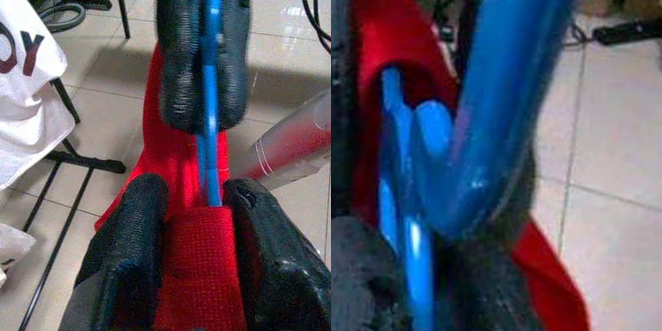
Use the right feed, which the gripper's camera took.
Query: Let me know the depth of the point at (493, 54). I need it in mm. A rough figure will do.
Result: 56 mm
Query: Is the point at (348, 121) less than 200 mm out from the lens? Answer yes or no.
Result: yes
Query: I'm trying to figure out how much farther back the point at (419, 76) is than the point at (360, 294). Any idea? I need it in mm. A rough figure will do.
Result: 72 mm
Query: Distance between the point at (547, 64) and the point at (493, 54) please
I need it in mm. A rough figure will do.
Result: 4 mm
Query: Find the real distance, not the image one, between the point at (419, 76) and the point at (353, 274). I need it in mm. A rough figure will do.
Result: 75 mm
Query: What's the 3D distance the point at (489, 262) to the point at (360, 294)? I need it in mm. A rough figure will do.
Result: 15 mm
